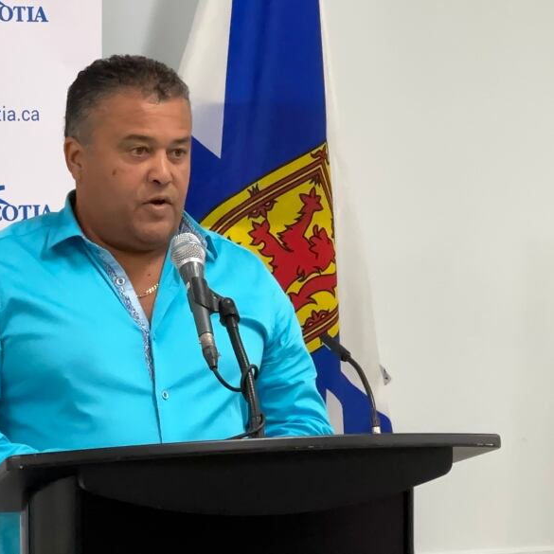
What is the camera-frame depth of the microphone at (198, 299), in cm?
441.5
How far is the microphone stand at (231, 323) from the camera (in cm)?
438.0
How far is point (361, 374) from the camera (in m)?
4.81
